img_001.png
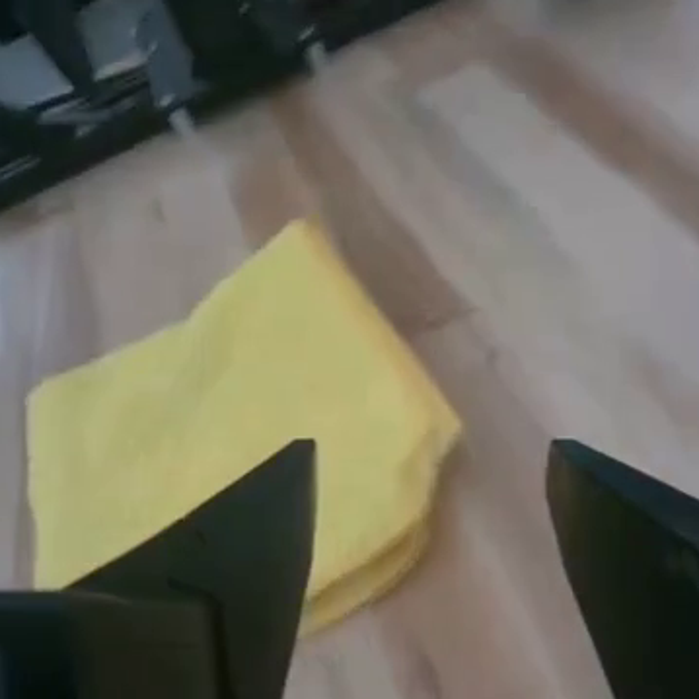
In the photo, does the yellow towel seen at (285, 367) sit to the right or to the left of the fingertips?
left
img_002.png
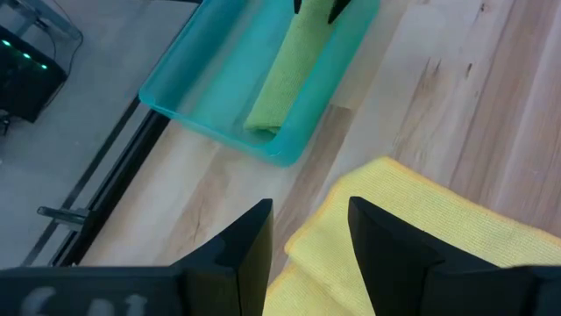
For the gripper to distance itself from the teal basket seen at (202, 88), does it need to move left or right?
right
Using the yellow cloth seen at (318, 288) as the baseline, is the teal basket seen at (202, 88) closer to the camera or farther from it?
farther
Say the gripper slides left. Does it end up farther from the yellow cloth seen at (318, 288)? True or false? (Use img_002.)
true
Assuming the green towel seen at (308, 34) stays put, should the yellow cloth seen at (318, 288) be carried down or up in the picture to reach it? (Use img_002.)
up
